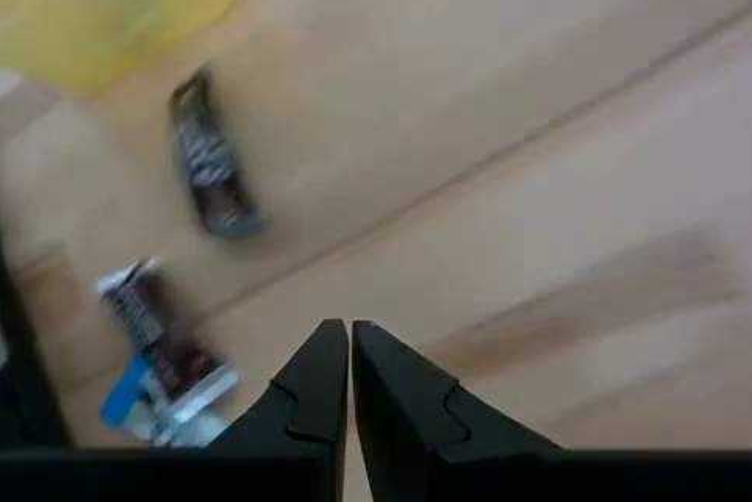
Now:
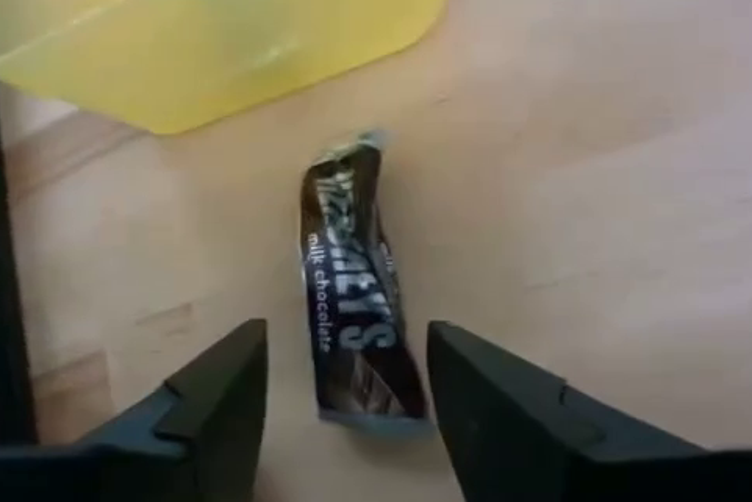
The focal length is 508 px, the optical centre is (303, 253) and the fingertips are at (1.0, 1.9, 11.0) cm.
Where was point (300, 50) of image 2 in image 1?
[156, 20]
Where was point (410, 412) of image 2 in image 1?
[247, 211]
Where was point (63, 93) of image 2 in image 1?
[12, 63]
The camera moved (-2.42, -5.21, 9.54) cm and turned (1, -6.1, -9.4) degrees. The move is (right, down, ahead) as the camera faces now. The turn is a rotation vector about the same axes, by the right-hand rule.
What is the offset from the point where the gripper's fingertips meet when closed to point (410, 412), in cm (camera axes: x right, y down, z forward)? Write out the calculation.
Same point in image 1: (247, 211)
Lens distortion: small
Without the rotation = (247, 211) rotated by (-1, 6.1, 9.4) degrees = (308, 216)
Shift in y = 216 − 412 = -196 px
Pixels from centre = 216 − 253 = -37 px
Depth = (focal length × move down − pixels from centre × move ahead) ÷ shift = (508 × (-5.21) − (-37) × 9.54) ÷ (-196) = (-2646.68 − (-352.98)) ÷ (-196) = -2293.7 ÷ (-196) = 11.7 cm
Right of the camera = (x − centre x) × depth ÷ focal length = (410 − 303) × 11.7 ÷ 508 = 2.5 cm
Down from the camera = (y − centre y) × depth ÷ focal length = (412 − 253) × 11.7 ÷ 508 = 3.7 cm
Offset = (right, down, depth) − fingertips = (2.5, 3.7, 11.7) − (1.0, 1.9, 11.0) = (1.5, 1.8, 0.7) cm
Is that point where the fingertips would close? no
